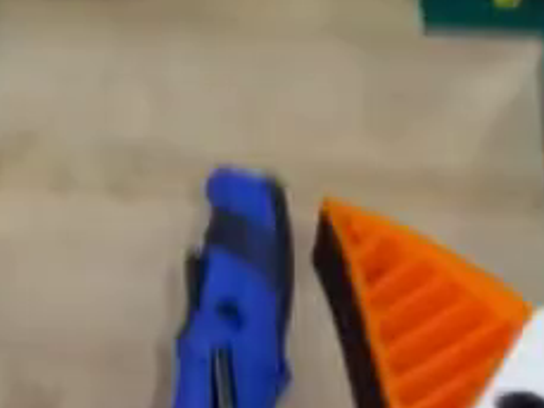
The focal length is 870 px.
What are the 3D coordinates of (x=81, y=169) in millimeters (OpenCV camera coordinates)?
(-110, -20, 498)

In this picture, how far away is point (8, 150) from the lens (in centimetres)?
49.5

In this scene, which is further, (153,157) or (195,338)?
(153,157)

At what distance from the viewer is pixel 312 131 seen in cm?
53.9

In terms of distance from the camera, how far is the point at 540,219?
534mm

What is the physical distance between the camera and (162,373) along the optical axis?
446 millimetres

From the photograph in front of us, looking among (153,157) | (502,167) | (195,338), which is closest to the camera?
(195,338)

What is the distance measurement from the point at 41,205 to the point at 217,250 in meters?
0.109

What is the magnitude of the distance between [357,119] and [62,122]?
0.589ft

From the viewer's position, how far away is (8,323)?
44.3 cm

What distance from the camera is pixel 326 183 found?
0.522 meters

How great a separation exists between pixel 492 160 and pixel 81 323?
10.35 inches

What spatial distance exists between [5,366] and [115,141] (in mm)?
151

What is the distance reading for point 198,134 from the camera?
0.524 meters

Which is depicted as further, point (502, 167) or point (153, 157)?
point (502, 167)

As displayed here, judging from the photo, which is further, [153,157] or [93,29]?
[93,29]

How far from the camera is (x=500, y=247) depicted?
20.44 inches

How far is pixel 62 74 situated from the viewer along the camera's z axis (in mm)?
530

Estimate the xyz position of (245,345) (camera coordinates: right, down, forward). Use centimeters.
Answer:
(-1.3, 6.7, 41.9)

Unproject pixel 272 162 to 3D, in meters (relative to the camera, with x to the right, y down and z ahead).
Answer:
(-0.001, -0.025, 0.522)

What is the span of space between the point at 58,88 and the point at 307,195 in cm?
16.5

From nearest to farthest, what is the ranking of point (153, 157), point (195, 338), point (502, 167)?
point (195, 338) < point (153, 157) < point (502, 167)

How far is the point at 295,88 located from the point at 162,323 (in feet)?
0.590
